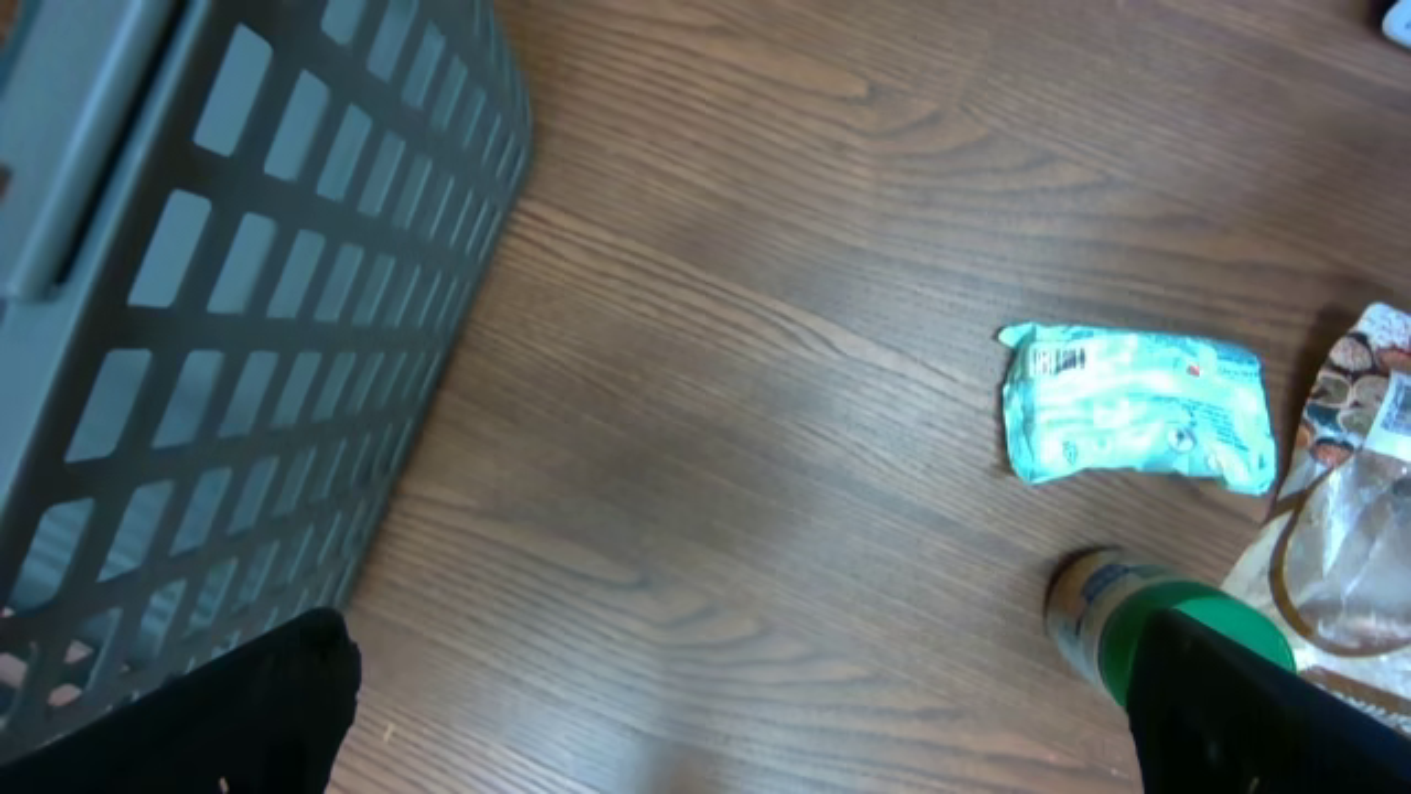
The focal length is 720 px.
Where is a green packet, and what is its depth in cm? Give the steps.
Location: (1138, 400)
Edge pixels: (1134, 469), (1141, 333)
Span in pixels = √((1141 − 1134)² + (469 − 333)²) = 136 px
Physical span ≈ 6.6 cm
Distance = focal length × physical span / span in pixels = 720 × 6.6 / 136 = 34.9 cm
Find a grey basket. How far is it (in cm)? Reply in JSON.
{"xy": [228, 331], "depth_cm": 17.9}
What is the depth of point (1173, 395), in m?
0.33
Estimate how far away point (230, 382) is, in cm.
18.9
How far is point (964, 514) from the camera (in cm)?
37.4
